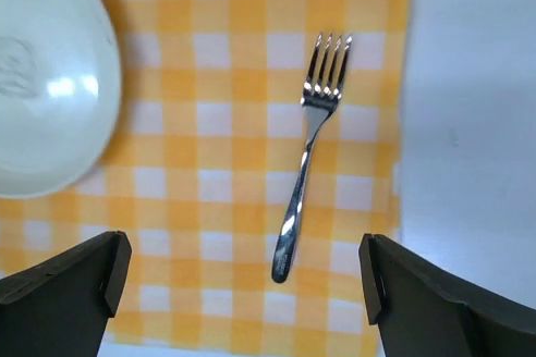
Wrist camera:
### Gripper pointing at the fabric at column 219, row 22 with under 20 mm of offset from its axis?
no

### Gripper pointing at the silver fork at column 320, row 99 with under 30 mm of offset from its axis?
no

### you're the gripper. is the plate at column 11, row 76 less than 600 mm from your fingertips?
yes

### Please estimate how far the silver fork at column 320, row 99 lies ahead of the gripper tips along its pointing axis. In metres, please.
0.160 m

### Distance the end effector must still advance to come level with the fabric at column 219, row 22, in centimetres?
19.8 cm

